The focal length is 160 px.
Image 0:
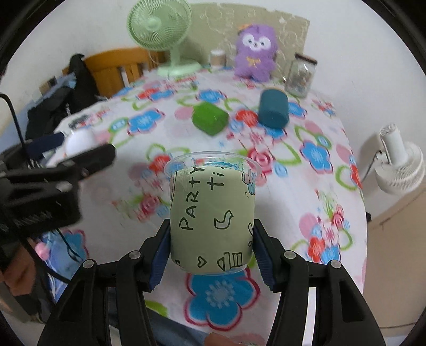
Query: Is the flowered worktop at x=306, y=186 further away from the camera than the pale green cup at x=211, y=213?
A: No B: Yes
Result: B
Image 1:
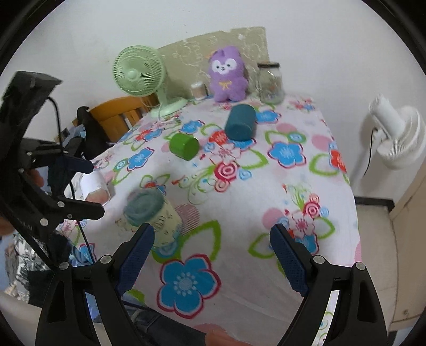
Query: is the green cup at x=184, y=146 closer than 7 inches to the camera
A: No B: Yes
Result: A
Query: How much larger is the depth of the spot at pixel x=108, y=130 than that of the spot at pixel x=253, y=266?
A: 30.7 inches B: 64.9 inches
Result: A
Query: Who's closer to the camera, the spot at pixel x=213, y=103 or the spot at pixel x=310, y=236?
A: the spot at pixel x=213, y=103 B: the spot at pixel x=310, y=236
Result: B
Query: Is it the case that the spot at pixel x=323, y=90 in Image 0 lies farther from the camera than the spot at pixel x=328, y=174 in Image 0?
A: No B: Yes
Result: B
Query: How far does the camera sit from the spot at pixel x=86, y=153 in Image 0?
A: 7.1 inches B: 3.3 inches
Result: B
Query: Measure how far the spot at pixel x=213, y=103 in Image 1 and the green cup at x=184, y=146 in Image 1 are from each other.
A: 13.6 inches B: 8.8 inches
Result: A
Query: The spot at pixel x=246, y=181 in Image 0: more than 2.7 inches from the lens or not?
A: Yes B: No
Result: A
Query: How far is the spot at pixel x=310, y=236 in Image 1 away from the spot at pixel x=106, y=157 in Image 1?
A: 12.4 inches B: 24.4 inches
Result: B
